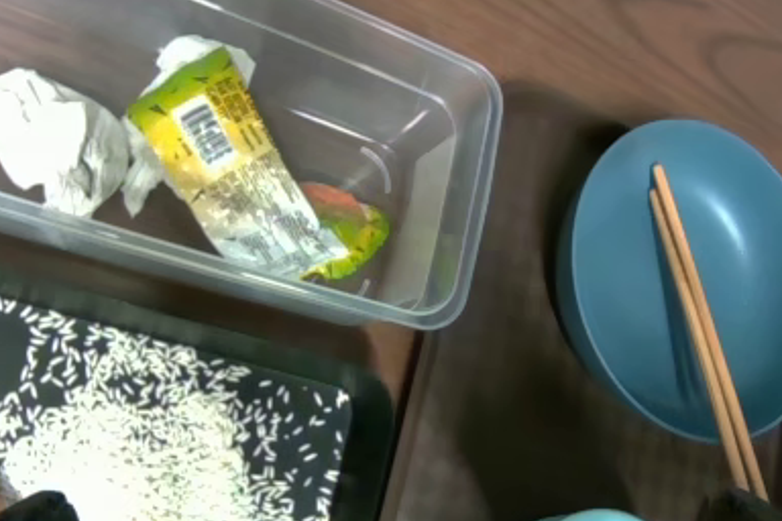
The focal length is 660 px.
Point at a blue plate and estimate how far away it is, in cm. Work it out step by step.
Pixel: (740, 210)
Edges: (613, 388), (781, 178)
Apparent span = sqrt((781 - 613)**2 + (388 - 178)**2) = 269 px
Actual span ~ 18.3 cm
Distance from the camera = focal length * actual span / apparent span = 660 * 18.3 / 269 = 44.9 cm
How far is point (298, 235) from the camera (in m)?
0.33
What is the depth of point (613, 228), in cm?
44.3
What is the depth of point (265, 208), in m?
0.32
